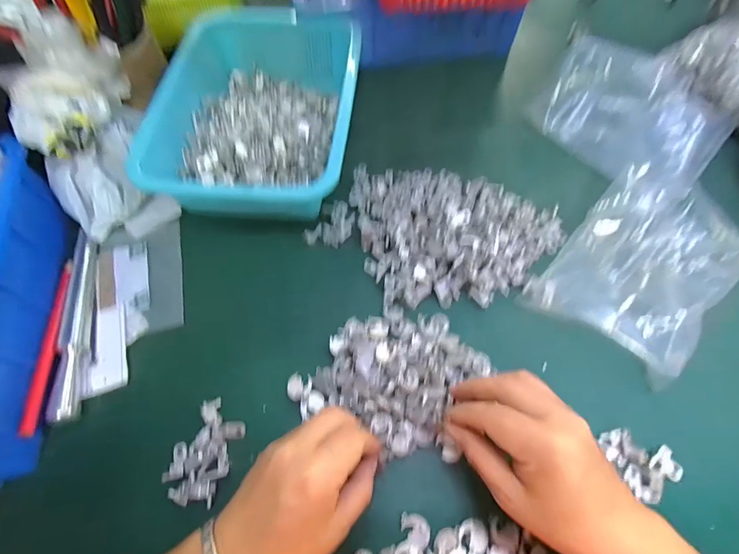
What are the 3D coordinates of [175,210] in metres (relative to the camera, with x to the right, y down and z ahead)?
(-0.205, -0.071, 0.420)

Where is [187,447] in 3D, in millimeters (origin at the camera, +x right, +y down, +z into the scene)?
(-146, 137, 314)

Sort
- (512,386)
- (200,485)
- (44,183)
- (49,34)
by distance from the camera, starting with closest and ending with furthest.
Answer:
(512,386) < (200,485) < (49,34) < (44,183)

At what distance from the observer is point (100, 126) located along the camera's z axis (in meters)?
0.38

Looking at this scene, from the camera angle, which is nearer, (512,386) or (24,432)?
(512,386)

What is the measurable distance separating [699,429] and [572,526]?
0.29 meters

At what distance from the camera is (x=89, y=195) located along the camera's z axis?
0.38m

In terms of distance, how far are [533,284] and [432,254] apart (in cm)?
9.9

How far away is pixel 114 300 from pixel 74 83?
0.658 ft

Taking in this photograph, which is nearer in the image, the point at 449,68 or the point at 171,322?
the point at 171,322

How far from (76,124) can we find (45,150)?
0.118ft

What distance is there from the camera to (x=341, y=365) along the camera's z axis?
32.7cm

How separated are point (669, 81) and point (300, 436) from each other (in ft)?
1.84

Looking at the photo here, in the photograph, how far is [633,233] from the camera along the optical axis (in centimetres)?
35.6

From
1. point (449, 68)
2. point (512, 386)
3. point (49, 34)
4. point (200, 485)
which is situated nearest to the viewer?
point (512, 386)

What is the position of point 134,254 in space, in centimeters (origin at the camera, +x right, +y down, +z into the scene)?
(-23.3, -2.2, 39.3)

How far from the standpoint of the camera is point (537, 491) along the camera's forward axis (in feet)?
0.71

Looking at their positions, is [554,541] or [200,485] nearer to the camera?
[554,541]

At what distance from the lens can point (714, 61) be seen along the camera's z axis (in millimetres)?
437

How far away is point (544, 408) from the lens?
0.24m

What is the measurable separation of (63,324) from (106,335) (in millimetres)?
34

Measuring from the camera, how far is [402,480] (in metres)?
0.30

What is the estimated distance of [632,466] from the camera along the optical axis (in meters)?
0.30
